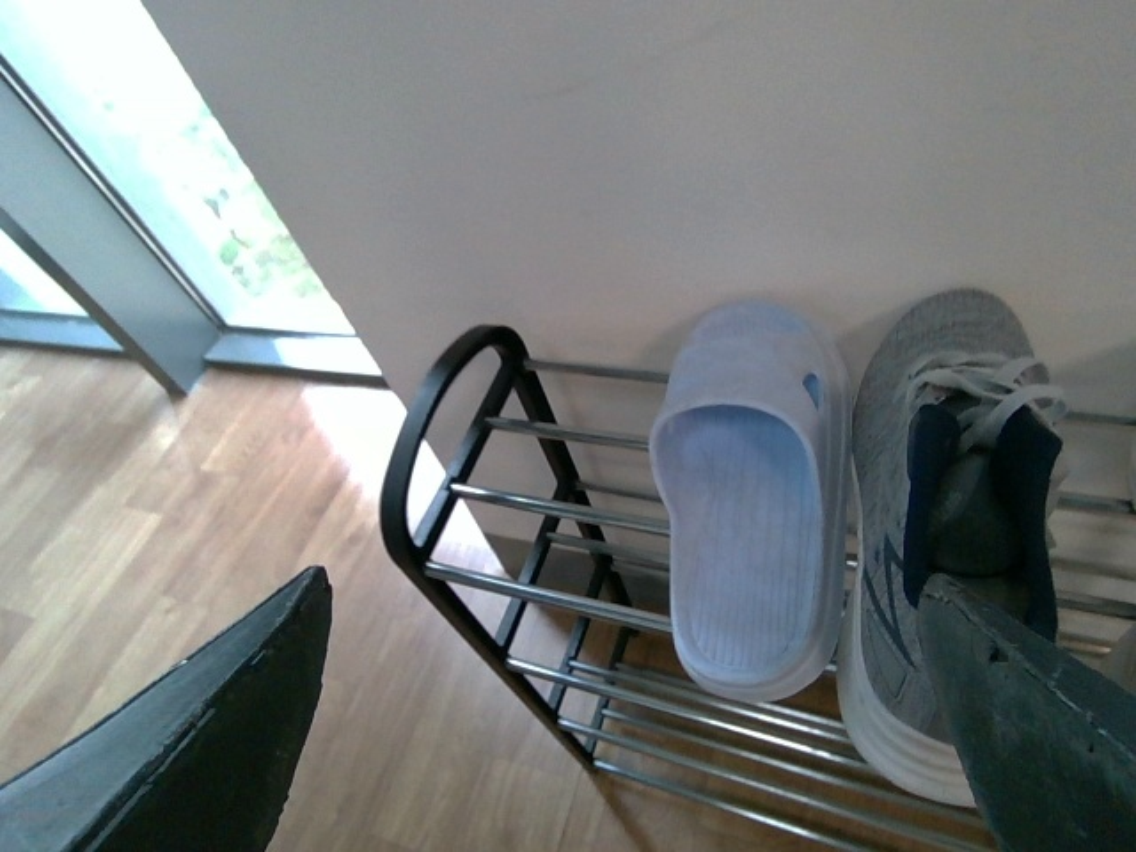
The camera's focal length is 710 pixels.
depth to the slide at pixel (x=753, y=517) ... 37 centimeters.
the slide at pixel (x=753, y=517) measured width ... 10 centimeters.
